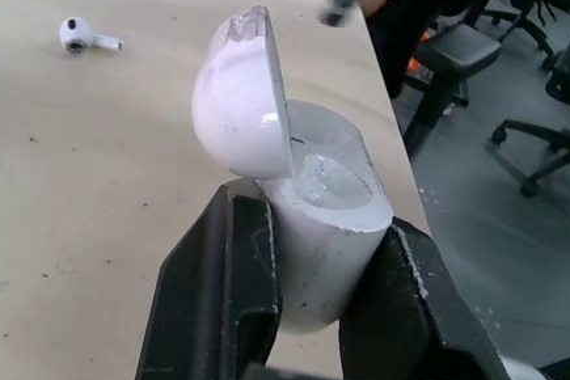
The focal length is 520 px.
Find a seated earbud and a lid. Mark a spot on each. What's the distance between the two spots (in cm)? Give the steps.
Seated earbud: at (75, 34), depth ~ 26.2 cm
Lid: at (239, 104), depth ~ 7.2 cm
Difference in the image plane ~ 11.5 cm
Depth difference = 26.2 - 7.2 = 19.0 cm
Total distance = sqrt(difference in the image plane**2 + depth difference**2) = sqrt(11.5**2 + 19.0**2) = 22.2 cm
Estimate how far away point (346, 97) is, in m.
0.312
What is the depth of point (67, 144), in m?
0.223
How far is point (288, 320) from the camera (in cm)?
8.3
